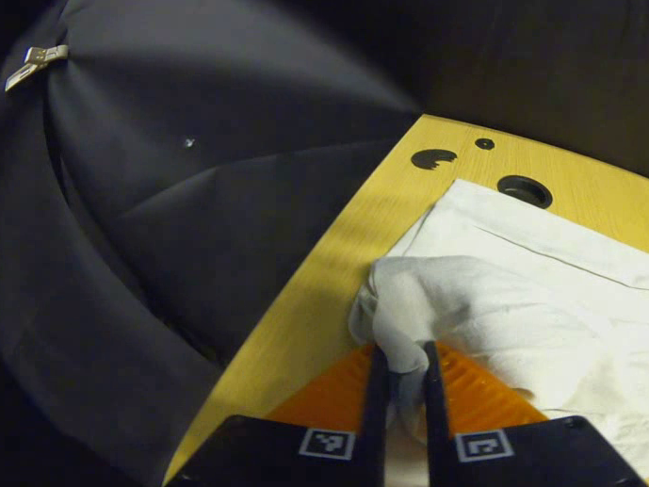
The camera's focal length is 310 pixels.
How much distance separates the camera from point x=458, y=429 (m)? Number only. 0.066
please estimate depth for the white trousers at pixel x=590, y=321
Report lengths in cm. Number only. 11.5
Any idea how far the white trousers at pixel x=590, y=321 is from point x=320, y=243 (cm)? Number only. 18.3
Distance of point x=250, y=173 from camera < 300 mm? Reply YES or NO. NO
